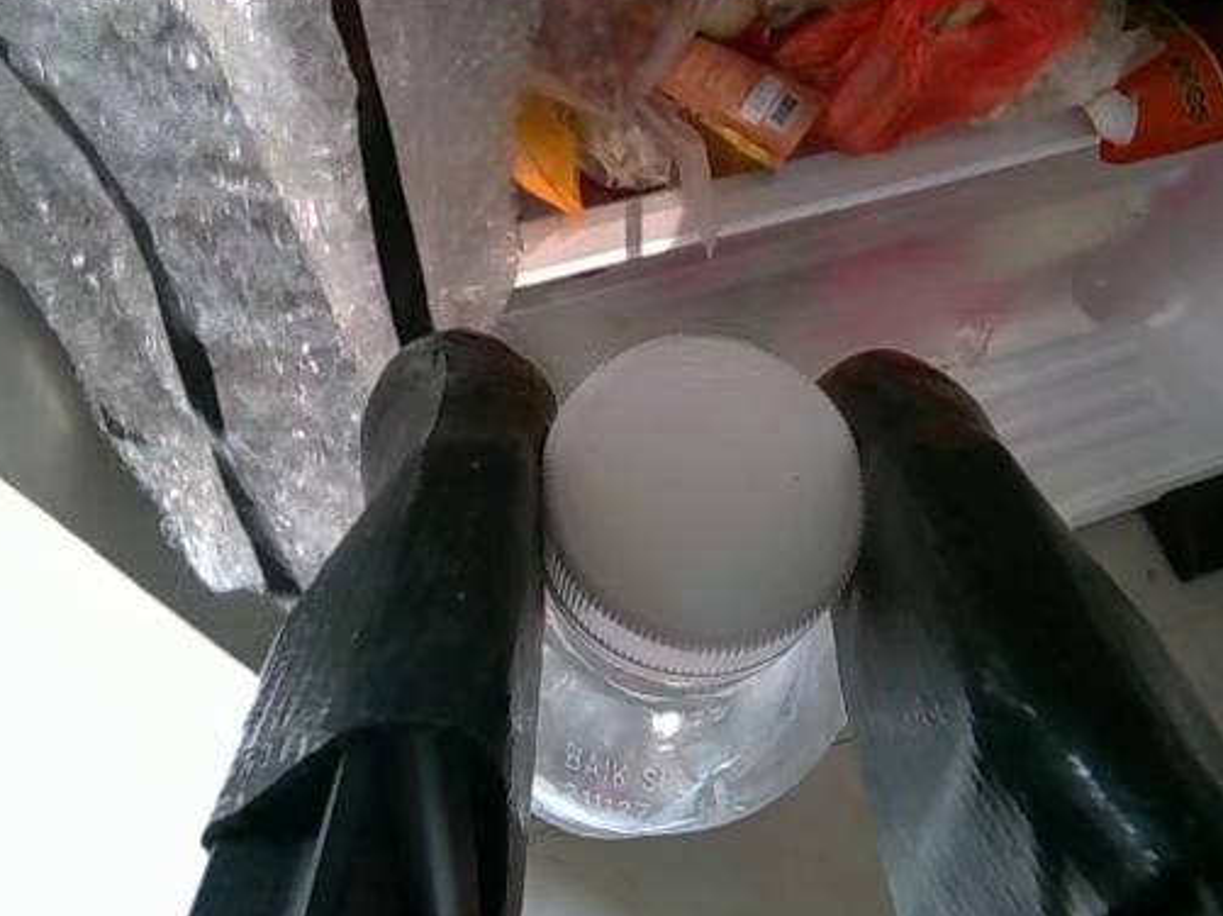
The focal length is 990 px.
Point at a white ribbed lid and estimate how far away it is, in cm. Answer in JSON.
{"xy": [705, 490], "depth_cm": 8.2}
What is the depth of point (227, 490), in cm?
33.1
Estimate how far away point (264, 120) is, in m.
0.22
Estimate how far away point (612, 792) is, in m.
0.12
